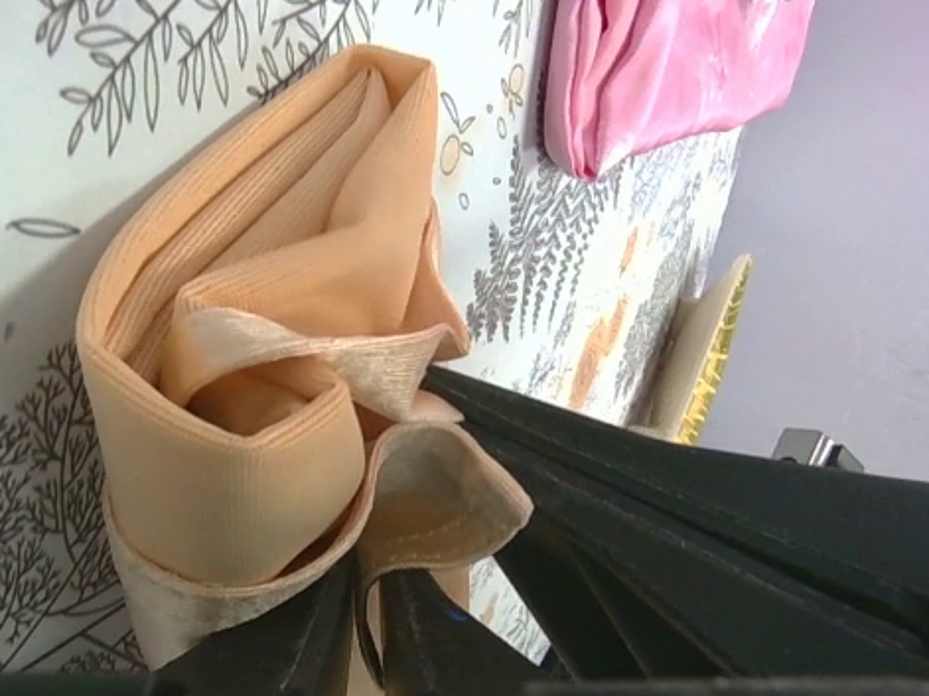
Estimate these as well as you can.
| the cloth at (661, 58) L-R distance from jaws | 7.2 cm right. |
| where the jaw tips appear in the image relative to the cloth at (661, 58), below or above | Below. |
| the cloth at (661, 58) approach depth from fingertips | 11.2 cm. |
